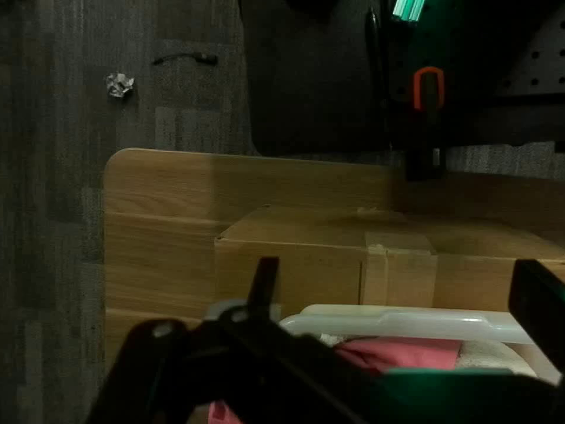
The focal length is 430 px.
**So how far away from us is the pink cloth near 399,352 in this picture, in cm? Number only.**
33.6

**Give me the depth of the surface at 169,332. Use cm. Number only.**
10.8

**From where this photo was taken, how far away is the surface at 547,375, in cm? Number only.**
35.4

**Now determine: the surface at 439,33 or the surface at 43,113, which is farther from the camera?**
surface at 43,113

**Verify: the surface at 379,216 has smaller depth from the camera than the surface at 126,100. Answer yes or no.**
yes

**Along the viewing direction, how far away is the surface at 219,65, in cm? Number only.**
150.3

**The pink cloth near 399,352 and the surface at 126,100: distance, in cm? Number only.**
149.1

